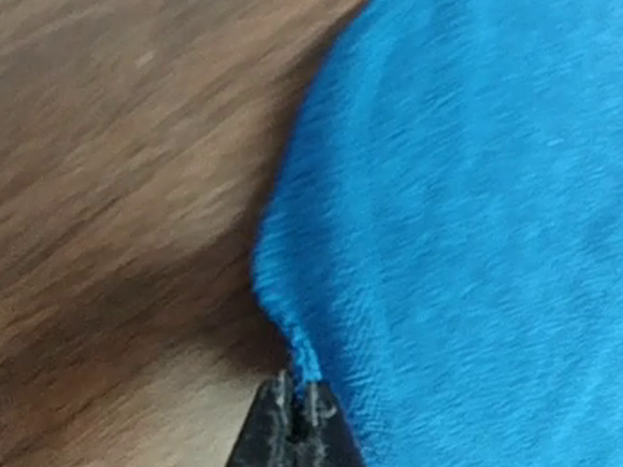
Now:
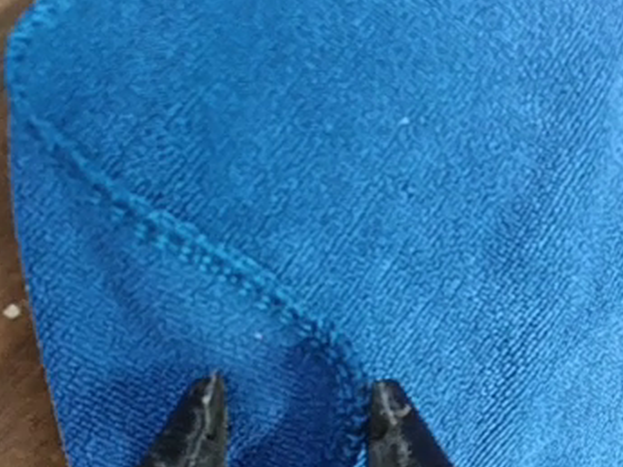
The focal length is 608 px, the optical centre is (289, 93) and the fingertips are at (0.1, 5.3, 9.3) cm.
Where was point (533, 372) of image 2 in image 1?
[602, 326]
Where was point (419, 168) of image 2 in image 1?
[558, 173]
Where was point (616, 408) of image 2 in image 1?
out of view
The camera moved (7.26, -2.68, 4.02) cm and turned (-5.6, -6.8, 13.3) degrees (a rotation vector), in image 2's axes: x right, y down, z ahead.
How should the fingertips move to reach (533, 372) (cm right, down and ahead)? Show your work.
Match in image 1: (602, 326)
Lens distortion: too large to triangulate
Depth by eye ≈ 10.8 cm
Right of the camera ≈ 5.0 cm
Down from the camera ≈ 5.7 cm
From the fingertips = (right, down, depth) - fingertips = (5.0, 5.7, 10.8) - (0.1, 5.3, 9.3) = (4.9, 0.4, 1.5) cm
Would closing now pinch that exact spot? maybe
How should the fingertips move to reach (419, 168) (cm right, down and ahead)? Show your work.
Match in image 1: (558, 173)
Lens distortion: too large to triangulate
Depth by eye ≈ 11.0 cm
Right of the camera = (x - centre x) × depth / focal length = (419 - 289) × 11.0 / 608 = 2.4 cm
Down from the camera = (y - centre y) × depth / focal length = (168 - 93) × 11.0 / 608 = 1.4 cm
From the fingertips = (right, down, depth) - fingertips = (2.4, 1.4, 11.0) - (0.1, 5.3, 9.3) = (2.3, -3.9, 1.7) cm
Would closing now pinch that exact spot? no
